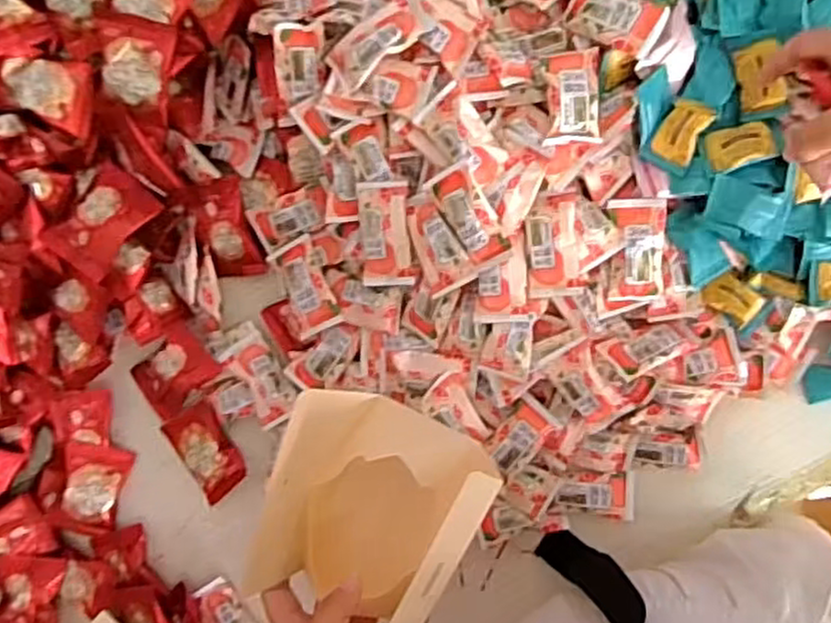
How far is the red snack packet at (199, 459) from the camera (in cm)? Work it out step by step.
Endpoints: (181, 411), (233, 490)
Physical size ~ 8.0 cm
Size in the image = sqrt((233 - 181)**2 + (490 - 411)**2) = 95 px
Focal length ~ 730 px
Distance = focal length * physical size / size in the image = 730 * 8.0 / 95 = 61.5 cm
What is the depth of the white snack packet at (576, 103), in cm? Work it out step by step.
Endpoints: (574, 50), (576, 142)
Physical size ~ 6.3 cm
Size in the image = sqrt((576 - 574)**2 + (142 - 50)**2) = 92 px
Distance = focal length * physical size / size in the image = 730 * 6.3 / 92 = 50.0 cm
